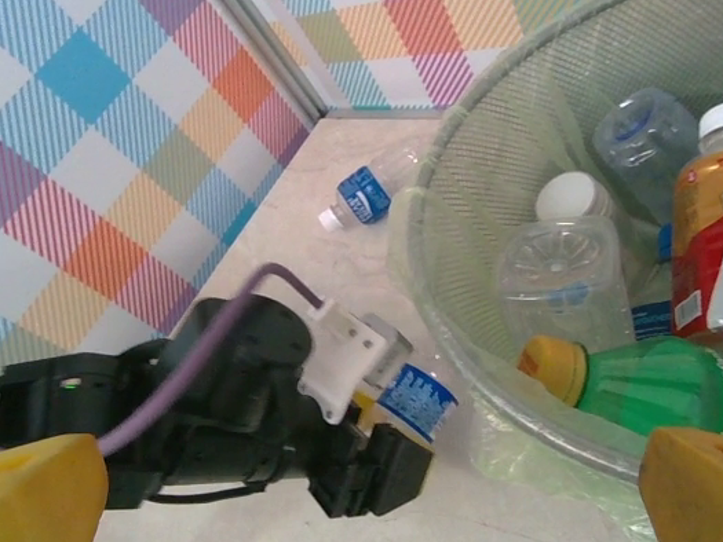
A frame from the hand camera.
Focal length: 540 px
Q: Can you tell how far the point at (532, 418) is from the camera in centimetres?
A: Maybe 17.9 centimetres.
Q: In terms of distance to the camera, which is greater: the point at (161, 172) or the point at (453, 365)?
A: the point at (161, 172)
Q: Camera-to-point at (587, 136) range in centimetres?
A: It's about 32.2 centimetres away.
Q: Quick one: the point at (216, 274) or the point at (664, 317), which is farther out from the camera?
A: The point at (216, 274).
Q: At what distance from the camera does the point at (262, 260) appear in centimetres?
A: Estimated at 78.2 centimetres.
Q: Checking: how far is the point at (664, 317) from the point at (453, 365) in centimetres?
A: ~15.4 centimetres
